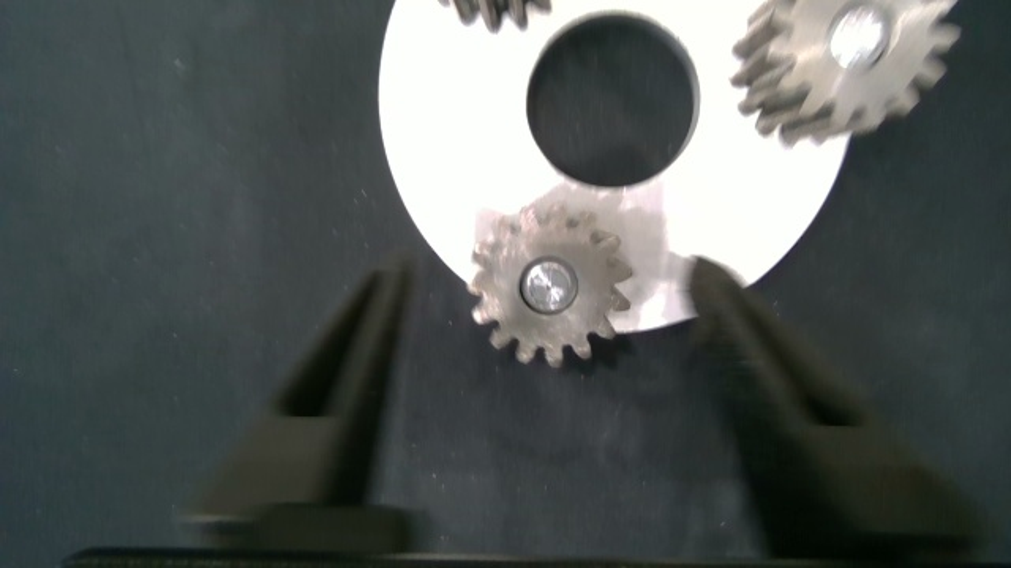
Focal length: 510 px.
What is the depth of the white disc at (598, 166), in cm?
14.9
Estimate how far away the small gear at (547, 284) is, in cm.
12.1
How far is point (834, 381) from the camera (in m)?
0.09
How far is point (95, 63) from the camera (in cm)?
15.9
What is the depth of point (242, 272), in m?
0.17
